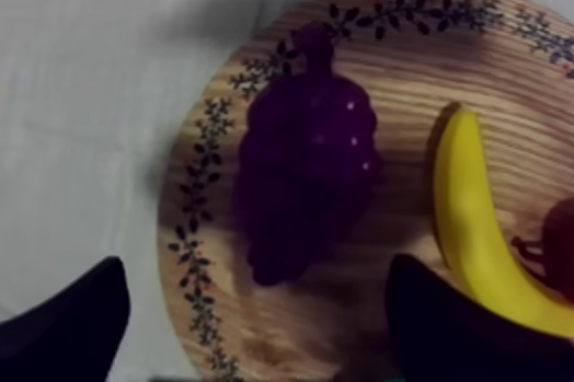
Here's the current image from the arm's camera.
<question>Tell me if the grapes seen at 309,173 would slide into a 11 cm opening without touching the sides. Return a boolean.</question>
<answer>True</answer>
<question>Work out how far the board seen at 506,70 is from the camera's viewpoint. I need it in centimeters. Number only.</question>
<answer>18.9</answer>
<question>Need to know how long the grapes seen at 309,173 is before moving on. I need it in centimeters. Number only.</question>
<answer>13.0</answer>
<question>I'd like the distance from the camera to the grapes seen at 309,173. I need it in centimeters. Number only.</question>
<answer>18.0</answer>
